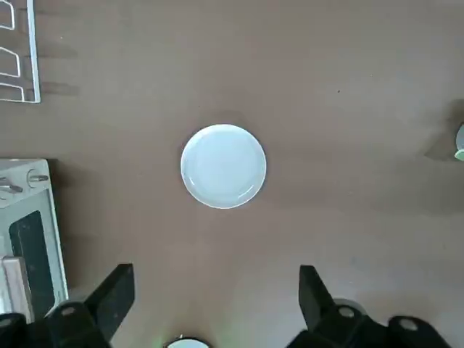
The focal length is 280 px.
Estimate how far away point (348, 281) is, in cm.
70.2
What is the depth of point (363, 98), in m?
0.602
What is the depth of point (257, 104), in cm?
60.2
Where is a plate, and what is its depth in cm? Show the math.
Pixel: (222, 159)
Opposite edges: (180, 166), (266, 166)
Span in pixels = 266 - 180 = 86 px
Real span ≈ 18.6 cm
Depth = focal length * real span / span in pixels = 280 * 18.6 / 86 = 60.6 cm
